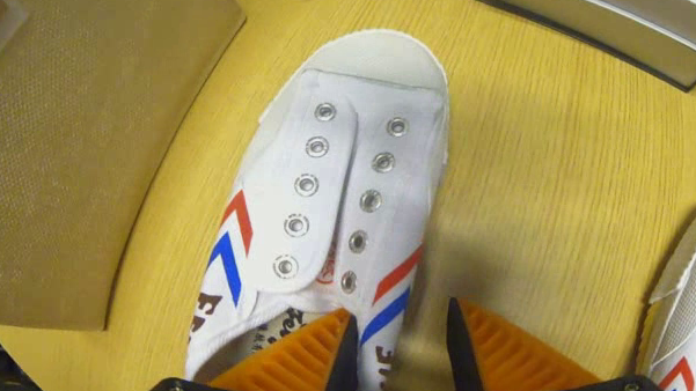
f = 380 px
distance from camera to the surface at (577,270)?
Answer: ~166 millimetres.
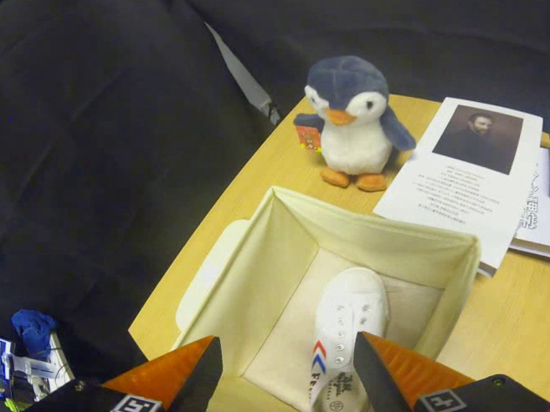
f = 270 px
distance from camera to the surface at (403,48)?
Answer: ~443 millimetres.
